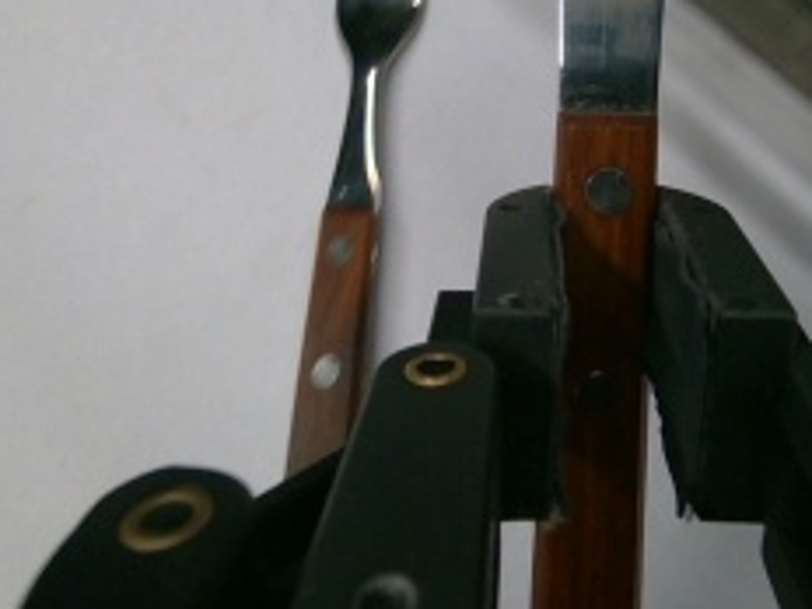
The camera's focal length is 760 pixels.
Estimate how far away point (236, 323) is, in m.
0.174
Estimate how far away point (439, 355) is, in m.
0.070
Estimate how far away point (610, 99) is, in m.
0.086
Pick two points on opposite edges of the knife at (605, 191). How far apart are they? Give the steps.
Actual size ≈ 1.1 cm
Opposite edges: (556, 189), (654, 194)
Size in pixels = sqrt((654 - 556)^2 + (194 - 189)^2) = 98 px
